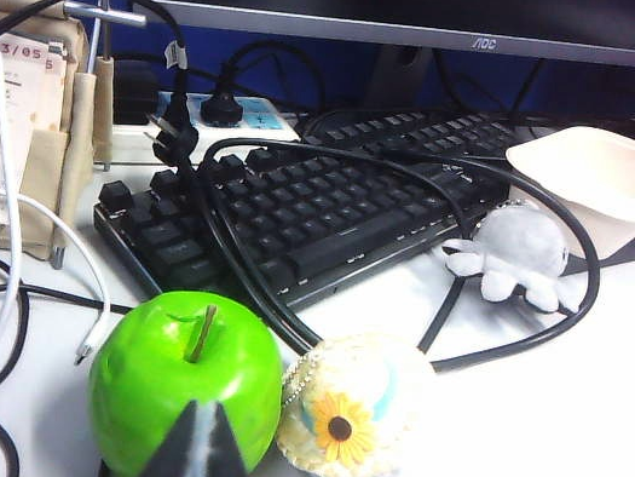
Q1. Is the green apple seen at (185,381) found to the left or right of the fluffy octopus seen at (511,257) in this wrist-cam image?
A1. Left.

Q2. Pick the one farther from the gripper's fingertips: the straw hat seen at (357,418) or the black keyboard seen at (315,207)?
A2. The black keyboard.

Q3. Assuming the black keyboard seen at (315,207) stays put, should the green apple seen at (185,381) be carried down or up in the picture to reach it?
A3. Up.

